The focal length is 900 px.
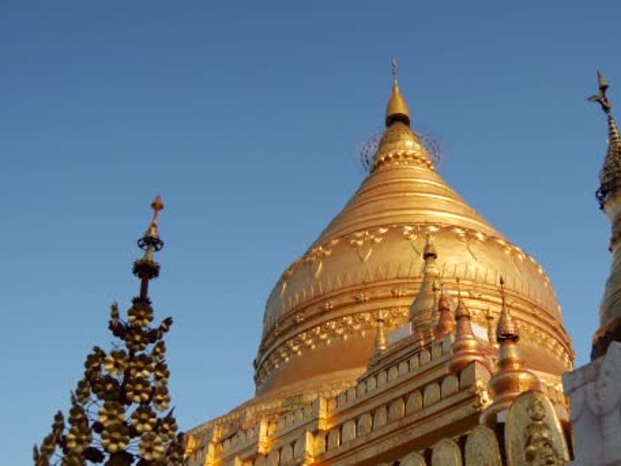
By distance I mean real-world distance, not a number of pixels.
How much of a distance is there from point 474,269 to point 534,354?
289cm

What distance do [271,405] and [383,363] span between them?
4.30 metres

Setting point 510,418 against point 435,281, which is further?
point 435,281

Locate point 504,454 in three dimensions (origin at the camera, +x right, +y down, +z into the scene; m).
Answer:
(2.19, 2.50, 10.09)

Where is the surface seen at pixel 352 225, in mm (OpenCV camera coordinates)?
(1226, -221, 26473)

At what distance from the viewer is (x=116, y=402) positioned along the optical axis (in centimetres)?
573

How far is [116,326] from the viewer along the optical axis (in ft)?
20.0

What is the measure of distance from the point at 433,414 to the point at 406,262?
11014 mm

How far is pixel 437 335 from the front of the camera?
15.3m

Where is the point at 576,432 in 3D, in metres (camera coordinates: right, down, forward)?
(2.31, 1.73, 7.72)

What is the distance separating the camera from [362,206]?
1084 inches

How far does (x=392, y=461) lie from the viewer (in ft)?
43.2

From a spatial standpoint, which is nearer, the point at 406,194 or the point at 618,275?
the point at 618,275

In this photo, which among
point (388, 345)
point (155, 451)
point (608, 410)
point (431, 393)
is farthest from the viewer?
point (388, 345)

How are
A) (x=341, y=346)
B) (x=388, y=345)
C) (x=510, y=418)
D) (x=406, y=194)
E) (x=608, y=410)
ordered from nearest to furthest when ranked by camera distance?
(x=608, y=410) < (x=510, y=418) < (x=388, y=345) < (x=341, y=346) < (x=406, y=194)

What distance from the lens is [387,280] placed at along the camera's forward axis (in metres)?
23.6

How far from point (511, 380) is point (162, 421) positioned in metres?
6.28

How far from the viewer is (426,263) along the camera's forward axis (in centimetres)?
1918

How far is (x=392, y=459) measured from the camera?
13.3m

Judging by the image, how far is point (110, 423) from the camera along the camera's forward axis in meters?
5.61

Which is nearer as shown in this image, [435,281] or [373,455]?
[373,455]

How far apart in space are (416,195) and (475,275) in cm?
437

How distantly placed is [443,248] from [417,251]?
70cm
